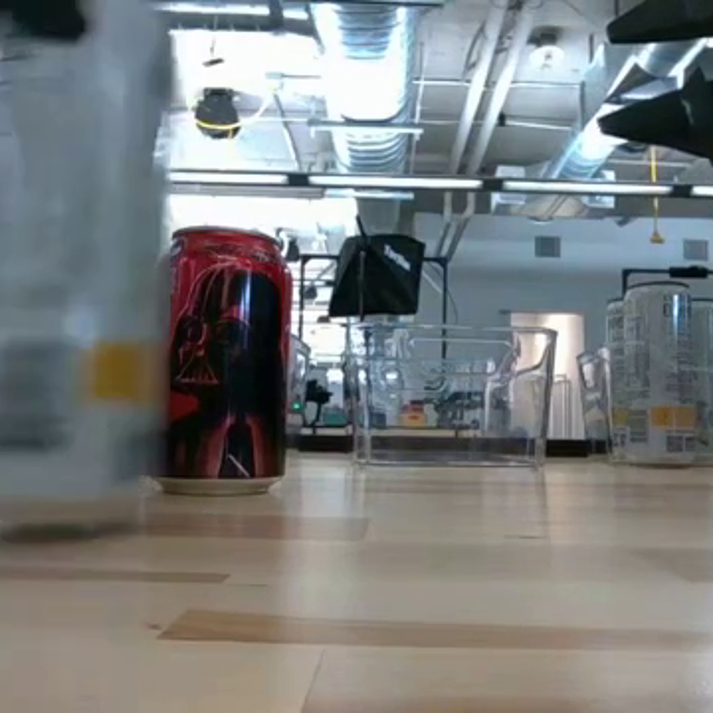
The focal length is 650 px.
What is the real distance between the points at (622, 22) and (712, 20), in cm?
4.1
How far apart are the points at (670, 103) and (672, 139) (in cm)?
2.5
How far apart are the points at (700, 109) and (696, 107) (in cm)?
0.3
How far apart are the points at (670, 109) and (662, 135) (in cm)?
2.0
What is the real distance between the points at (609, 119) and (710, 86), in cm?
6.7
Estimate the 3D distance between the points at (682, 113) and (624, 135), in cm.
3.5
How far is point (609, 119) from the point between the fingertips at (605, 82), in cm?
3.3
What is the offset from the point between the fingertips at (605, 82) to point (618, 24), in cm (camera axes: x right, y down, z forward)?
-0.5, -1.4, -3.5
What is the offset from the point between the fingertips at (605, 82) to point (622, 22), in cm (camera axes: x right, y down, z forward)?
-0.3, -1.4, -3.6
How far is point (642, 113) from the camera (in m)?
0.385
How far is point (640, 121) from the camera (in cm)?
38.3
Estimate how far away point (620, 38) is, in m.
0.324
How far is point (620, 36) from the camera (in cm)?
32.2
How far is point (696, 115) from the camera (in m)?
0.381
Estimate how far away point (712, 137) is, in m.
0.374
